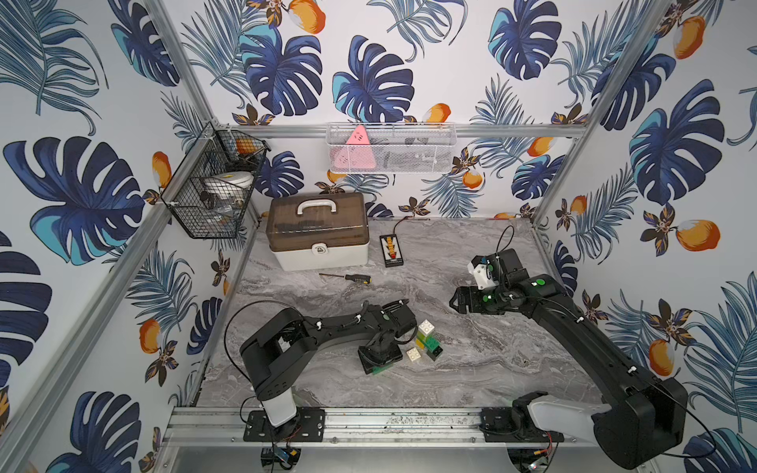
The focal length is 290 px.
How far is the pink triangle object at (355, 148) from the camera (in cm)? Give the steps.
Real size ≈ 11.8 cm
Edge pixels: (355, 128), (355, 168)
Size in pixels = 168 − 128 = 40 px
Depth = focal length × real size ÷ size in pixels = 290 × 11.8 ÷ 40 = 85.5 cm
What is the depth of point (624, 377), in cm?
42.4
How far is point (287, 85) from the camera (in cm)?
85.5
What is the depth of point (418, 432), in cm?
75.3
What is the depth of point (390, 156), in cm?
97.2
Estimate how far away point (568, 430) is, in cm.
55.6
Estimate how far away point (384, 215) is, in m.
1.256
